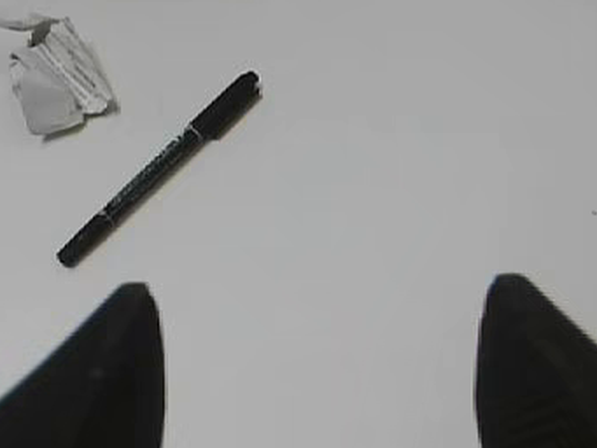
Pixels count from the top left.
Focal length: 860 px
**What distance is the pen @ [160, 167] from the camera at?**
0.413m

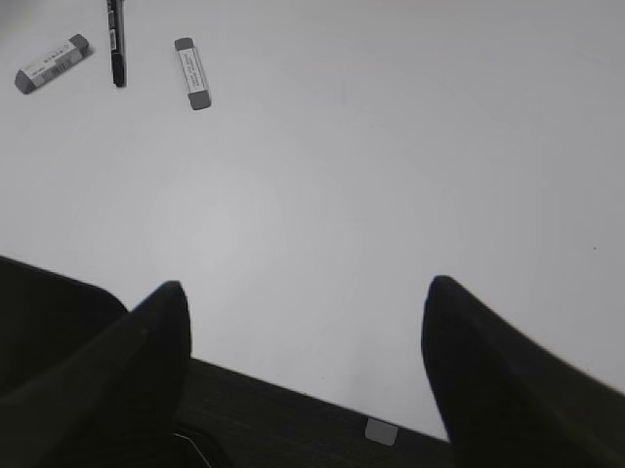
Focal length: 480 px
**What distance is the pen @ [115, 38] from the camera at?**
0.397m

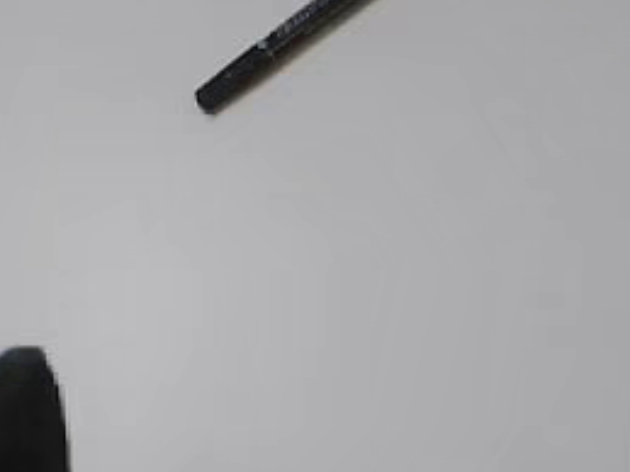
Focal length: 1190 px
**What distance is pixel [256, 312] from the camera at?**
0.351m

